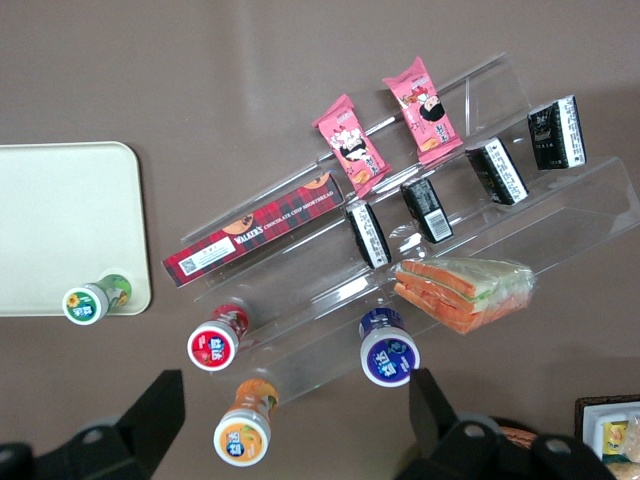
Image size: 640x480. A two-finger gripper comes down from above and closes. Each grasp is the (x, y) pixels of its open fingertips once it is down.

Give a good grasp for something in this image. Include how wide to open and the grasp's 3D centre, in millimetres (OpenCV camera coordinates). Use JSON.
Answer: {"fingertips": [[84, 276], [109, 321]], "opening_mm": 73, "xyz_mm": [-327, 85, 549]}

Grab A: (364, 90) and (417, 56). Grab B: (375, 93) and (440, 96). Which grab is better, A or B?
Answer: B

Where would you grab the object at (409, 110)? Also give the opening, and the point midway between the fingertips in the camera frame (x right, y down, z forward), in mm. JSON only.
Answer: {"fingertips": [[390, 131], [450, 106]], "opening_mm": 86, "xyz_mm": [128, -163, 514]}

